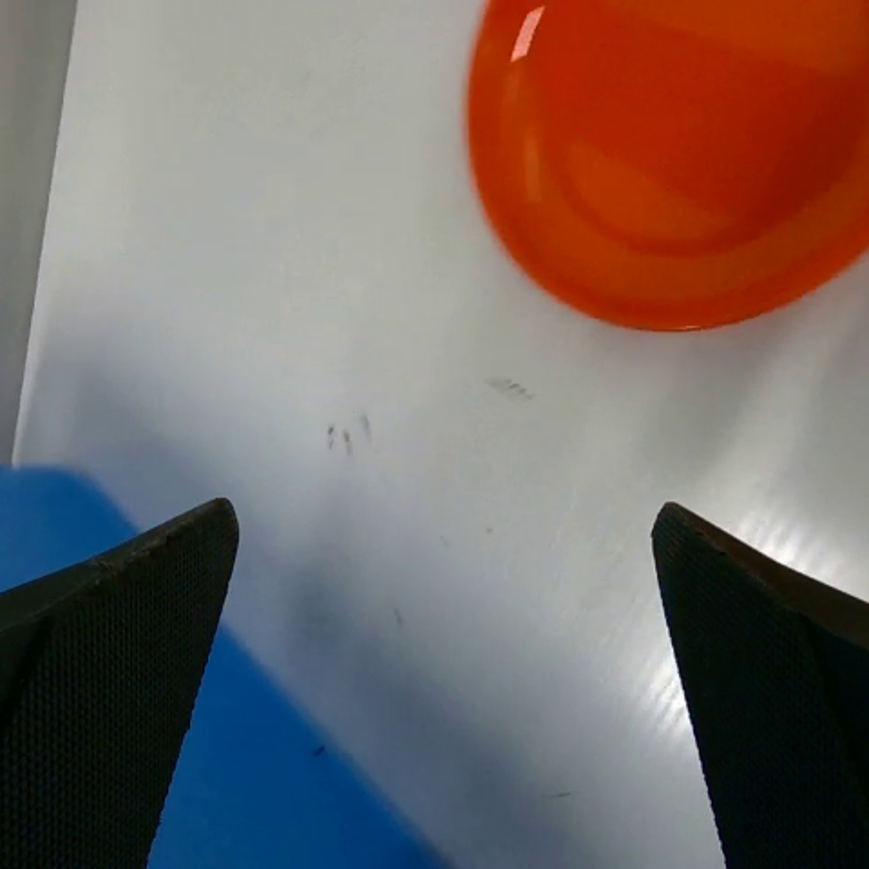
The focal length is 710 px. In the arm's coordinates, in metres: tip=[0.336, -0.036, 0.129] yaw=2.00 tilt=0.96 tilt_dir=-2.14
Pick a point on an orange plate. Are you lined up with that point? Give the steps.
Orange plate: at (685, 162)
Spot straight below the gripper: (660, 456)
Error right in the picture ≈ 0.009 m
Error up in the picture ≈ 0.093 m
Picture right, in the arm's axes = (cos(yaw), sin(yaw)) = (cos(2.00), sin(2.00)) = (-0.416, 0.909)
Picture up, in the arm's axes = (-sin(yaw), cos(yaw)) = (-0.909, -0.416)
Move = error right · picture right + error up · picture up = 0.009 · (-0.416, 0.909) + 0.093 · (-0.909, -0.416) = (-0.088, -0.031) m
Goal = tip + move = (0.336, -0.036) + (-0.088, -0.031) = (0.248, -0.067) m
Length of the move = √((-0.088)² + (-0.031)²) = 0.093 m
Lined up (within 0.02 m)? 0.093 ≥ 0.02, so no
